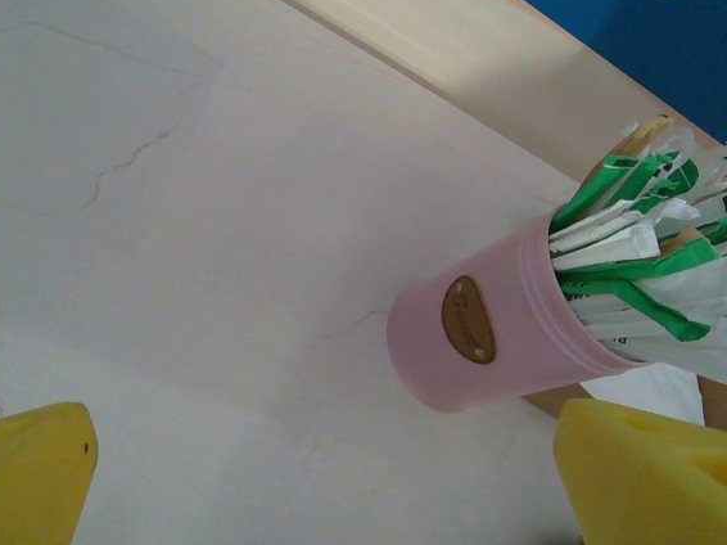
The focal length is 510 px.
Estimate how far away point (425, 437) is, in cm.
37.0
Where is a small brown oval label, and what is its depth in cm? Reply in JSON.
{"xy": [465, 319], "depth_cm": 32.4}
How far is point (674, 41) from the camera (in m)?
0.49
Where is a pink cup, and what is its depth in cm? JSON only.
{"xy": [488, 332], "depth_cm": 30.9}
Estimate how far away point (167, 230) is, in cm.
34.5
